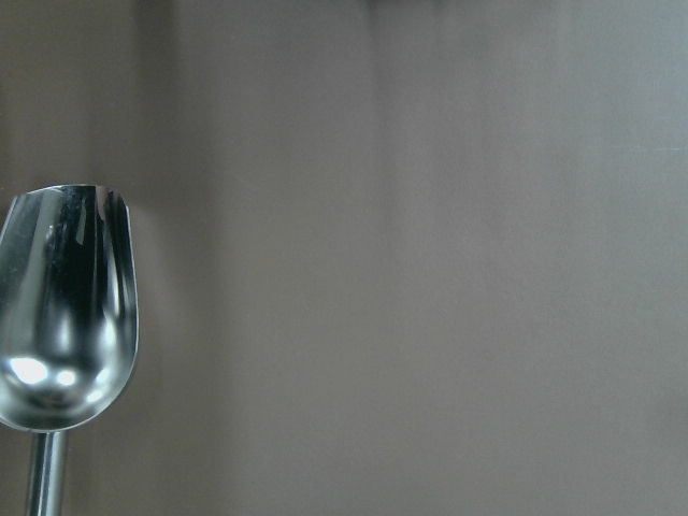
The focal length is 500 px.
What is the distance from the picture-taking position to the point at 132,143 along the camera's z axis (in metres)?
0.318

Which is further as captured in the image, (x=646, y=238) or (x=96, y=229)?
(x=646, y=238)

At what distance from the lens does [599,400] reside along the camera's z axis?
33.7cm

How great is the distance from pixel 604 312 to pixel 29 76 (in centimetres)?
40.4

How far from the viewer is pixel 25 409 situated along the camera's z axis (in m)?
0.283

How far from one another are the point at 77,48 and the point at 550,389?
14.96 inches

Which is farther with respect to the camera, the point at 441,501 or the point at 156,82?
the point at 441,501

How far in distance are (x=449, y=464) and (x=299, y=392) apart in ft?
0.371

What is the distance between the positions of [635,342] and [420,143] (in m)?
0.198

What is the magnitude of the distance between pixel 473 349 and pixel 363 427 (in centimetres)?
9.0

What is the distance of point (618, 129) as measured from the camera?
327 millimetres

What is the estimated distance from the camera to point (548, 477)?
0.339 meters

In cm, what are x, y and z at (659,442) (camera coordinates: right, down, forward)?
(21.6, 12.8, 34.0)

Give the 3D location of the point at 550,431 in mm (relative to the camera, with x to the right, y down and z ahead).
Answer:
(139, 119, 337)

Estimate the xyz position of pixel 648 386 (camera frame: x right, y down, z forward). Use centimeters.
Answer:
(20.6, 8.9, 33.7)

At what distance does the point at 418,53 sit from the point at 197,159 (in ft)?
0.520

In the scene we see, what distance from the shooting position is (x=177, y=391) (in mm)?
328

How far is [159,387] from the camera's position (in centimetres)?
32.7

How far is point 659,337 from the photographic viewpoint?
0.336 meters

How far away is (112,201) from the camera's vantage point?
30.8cm
